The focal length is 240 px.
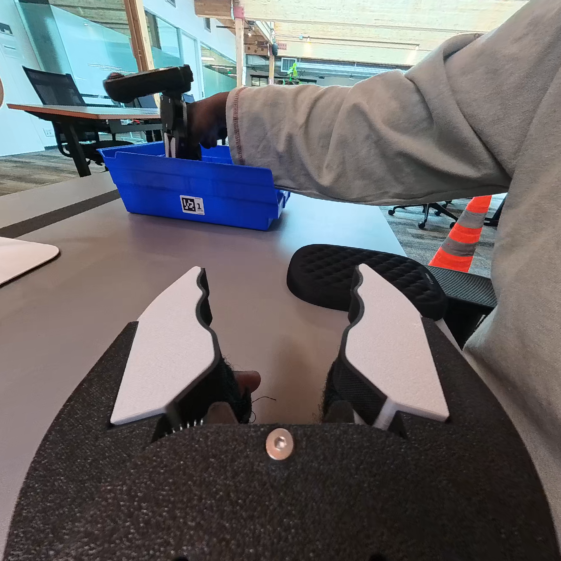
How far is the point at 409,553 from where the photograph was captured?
3.7 centimetres

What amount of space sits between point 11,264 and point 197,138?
312 mm

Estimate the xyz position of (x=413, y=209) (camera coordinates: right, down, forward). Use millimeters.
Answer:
(1685, -899, 2974)

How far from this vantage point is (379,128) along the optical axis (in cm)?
28.0

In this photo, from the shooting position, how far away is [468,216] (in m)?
0.942

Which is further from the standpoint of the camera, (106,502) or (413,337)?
(413,337)

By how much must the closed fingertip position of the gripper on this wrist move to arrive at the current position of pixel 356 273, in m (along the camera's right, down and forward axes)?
(0.037, 0.005, -0.028)

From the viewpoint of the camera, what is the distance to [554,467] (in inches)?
5.82

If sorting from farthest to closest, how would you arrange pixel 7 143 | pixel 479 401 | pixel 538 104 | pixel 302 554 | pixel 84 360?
pixel 7 143 > pixel 538 104 > pixel 84 360 > pixel 479 401 > pixel 302 554

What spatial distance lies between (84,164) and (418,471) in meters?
2.833

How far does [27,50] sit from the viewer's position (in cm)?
361.8

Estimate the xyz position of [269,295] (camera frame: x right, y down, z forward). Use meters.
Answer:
(-0.013, 0.017, 0.268)

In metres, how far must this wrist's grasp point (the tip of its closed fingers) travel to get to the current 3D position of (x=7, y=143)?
5.743

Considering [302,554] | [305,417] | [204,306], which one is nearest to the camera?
[302,554]

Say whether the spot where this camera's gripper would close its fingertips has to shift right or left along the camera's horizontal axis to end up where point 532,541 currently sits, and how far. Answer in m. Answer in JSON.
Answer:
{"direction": "right", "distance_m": 0.043}

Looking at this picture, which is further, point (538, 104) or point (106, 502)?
point (538, 104)

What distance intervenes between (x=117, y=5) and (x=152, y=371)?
6.621 m

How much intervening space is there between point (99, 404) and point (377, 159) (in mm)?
348

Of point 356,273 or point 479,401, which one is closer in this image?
point 479,401

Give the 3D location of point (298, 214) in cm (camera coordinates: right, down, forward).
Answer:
(3.9, -13.9, 49.8)

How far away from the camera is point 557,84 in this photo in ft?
0.621

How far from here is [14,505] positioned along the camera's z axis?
117mm

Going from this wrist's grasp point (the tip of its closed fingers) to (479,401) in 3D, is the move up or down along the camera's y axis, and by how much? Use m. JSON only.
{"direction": "down", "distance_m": 0.040}

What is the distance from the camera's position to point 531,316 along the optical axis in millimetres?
182

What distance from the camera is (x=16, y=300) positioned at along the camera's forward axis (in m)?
0.232

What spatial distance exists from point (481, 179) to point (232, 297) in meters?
0.311

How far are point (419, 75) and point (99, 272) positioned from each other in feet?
1.413
